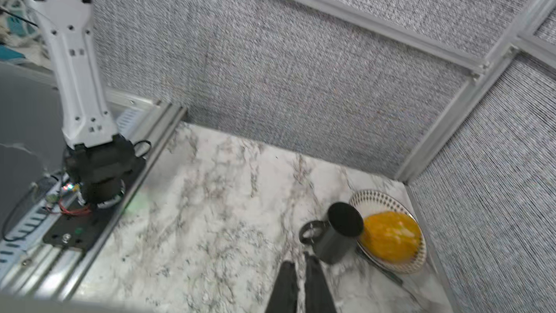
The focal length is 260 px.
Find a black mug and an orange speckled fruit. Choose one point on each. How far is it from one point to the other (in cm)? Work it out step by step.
Black mug: pixel (335, 235), depth ≈ 50.9 cm
Orange speckled fruit: pixel (392, 235), depth ≈ 58.4 cm
Difference across the image ≈ 14.1 cm
Depth difference = 58.4 - 50.9 = 7.5 cm
Total distance = sqrt(difference across the image^2 + depth difference^2) = sqrt(14.1^2 + 7.5^2) = 16.0 cm
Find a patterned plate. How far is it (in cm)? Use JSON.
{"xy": [371, 202], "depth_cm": 69.4}
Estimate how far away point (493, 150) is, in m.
0.64
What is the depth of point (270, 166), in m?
0.68
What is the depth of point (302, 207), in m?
0.62
